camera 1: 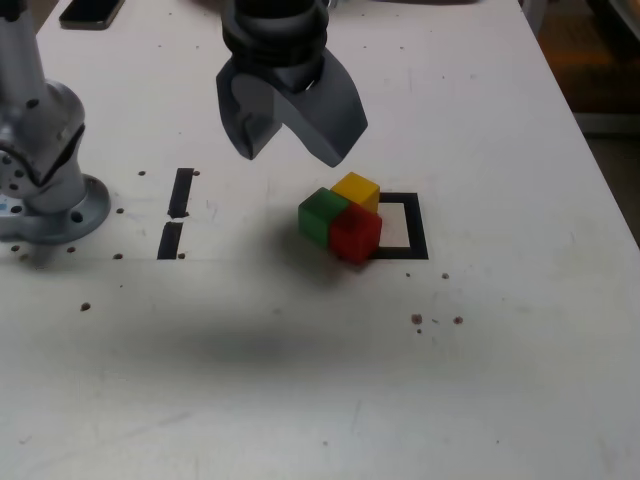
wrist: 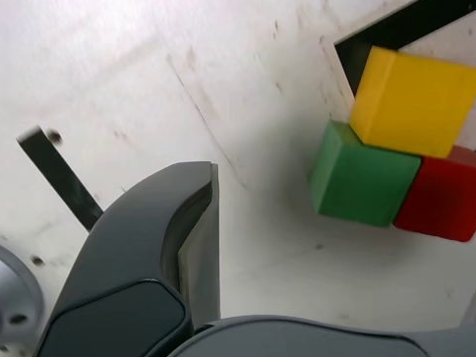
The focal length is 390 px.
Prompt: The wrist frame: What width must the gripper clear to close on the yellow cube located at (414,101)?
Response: 5.2 cm

